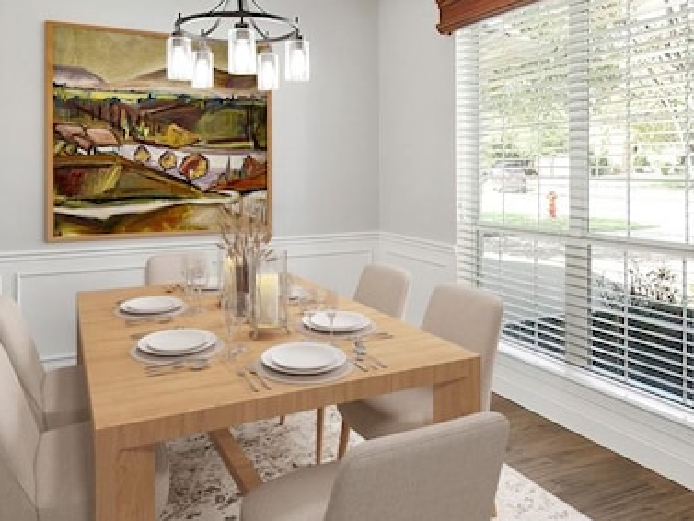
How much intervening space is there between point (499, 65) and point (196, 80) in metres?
2.08

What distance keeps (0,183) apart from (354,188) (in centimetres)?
238

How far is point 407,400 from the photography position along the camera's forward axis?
7.32 feet

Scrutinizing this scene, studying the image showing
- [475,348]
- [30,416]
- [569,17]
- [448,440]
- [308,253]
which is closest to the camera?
[448,440]

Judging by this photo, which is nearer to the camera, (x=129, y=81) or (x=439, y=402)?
(x=439, y=402)

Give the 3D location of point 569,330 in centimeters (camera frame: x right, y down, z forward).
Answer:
(116, 37, 330)

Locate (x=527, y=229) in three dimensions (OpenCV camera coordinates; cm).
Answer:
(101, -17, 356)

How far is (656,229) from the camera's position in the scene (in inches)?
111

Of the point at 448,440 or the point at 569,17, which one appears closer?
the point at 448,440

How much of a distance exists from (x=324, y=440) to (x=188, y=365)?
1383 mm

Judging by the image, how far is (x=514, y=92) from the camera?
11.8 ft

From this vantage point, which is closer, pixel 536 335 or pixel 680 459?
pixel 680 459

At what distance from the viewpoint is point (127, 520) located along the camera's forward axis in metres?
1.33

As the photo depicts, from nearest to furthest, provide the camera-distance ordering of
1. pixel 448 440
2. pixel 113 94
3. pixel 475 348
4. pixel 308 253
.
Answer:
pixel 448 440, pixel 475 348, pixel 113 94, pixel 308 253

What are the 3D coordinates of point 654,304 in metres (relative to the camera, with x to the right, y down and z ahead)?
(1.38, 0.20, 2.85)

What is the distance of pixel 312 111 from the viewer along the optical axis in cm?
452

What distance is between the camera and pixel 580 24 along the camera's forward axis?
3169mm

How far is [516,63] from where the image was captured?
11.7ft

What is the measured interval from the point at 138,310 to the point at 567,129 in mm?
2290

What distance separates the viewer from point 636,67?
9.41 feet

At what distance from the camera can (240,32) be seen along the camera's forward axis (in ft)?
6.85

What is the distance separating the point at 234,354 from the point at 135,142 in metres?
2.50

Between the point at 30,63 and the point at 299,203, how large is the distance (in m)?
1.91
